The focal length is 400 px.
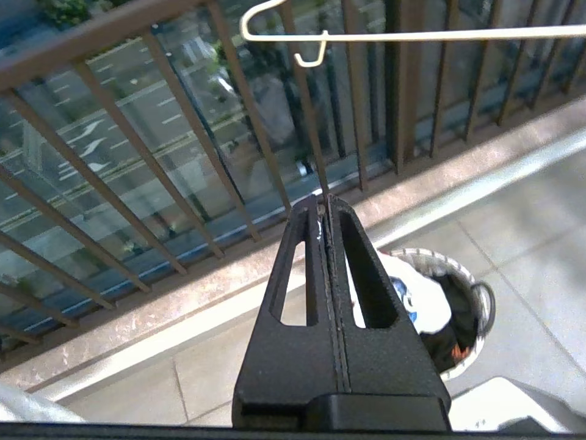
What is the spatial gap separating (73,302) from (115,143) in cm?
58.5

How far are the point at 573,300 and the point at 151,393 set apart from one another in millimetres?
1416

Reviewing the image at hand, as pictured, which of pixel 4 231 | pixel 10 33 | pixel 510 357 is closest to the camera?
pixel 10 33

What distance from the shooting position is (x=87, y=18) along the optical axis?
675 millimetres

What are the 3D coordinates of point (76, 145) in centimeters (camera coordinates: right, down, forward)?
(-44.7, -15.3, 81.1)

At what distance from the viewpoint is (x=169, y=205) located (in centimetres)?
102.8

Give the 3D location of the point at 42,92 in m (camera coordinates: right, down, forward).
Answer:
(-0.453, -0.230, 0.706)

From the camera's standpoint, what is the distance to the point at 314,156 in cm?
109.7

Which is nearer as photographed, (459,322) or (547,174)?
(459,322)

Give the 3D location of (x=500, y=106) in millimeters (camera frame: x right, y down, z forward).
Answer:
(647, -356, 1246)

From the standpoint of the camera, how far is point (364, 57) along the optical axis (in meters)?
0.937

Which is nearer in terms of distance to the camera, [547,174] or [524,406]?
[524,406]

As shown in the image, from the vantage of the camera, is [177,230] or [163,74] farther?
[177,230]

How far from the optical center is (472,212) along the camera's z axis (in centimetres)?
140.6

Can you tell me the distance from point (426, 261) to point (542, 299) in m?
0.431

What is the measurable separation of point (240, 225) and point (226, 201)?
0.133m

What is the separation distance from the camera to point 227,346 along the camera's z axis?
1382 millimetres

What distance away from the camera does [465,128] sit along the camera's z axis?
1241 mm

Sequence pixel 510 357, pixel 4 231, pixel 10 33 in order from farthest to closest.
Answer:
pixel 510 357
pixel 4 231
pixel 10 33

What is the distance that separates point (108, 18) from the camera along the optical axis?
665 millimetres

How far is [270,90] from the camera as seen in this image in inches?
35.08

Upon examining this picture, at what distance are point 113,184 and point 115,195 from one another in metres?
0.030

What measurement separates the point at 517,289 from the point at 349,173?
671mm
